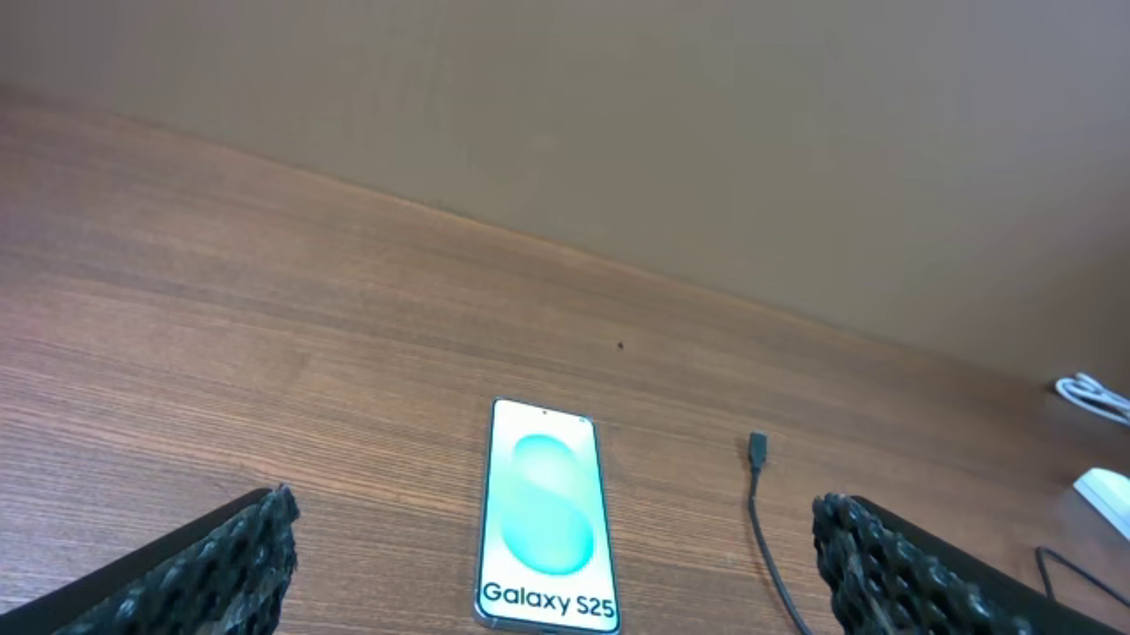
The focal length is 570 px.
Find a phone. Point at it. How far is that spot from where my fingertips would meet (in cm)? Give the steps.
Where the fingertips would meet: at (560, 521), depth ~ 9.5 cm
Phone: at (548, 572), depth ~ 27.5 cm
Forward = object depth - fingertip depth = 27.5 - 9.5 = 18.0 cm
Right of the fingertips ~ -0.8 cm
Down from the fingertips ~ 8.8 cm
Straight-line distance = sqrt(forward**2 + right**2 + down**2) = sqrt(18.0**2 + (-0.8)**2 + 8.8**2) = 20.1 cm
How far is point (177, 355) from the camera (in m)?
0.320
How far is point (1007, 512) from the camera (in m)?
0.473
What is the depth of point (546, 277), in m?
0.552
